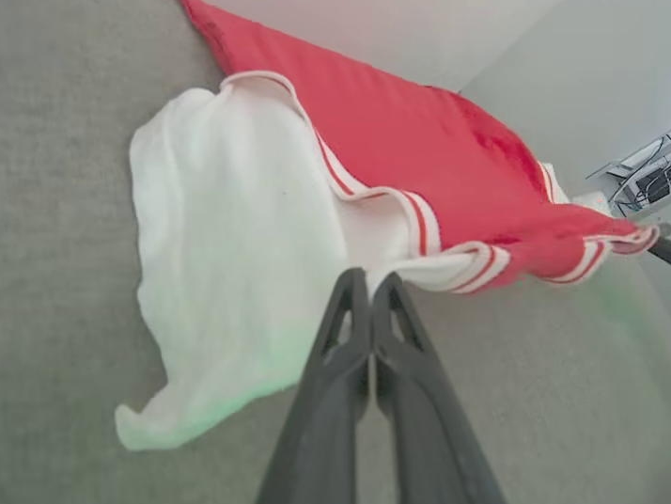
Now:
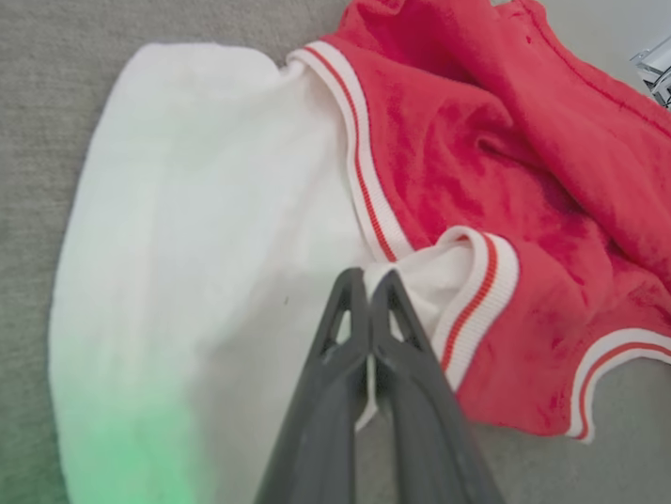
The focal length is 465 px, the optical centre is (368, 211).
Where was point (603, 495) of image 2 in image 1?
out of view
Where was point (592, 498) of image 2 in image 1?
out of view
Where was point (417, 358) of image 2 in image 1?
on the gripper
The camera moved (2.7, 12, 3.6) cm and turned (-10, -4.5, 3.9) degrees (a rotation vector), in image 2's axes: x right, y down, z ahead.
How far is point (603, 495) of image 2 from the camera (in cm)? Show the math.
In image 1: out of view, so can't triangulate
Depth by eye: about 18.0 cm
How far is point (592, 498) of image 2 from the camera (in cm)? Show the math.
In image 1: out of view, so can't triangulate
Depth by eye: about 17.5 cm
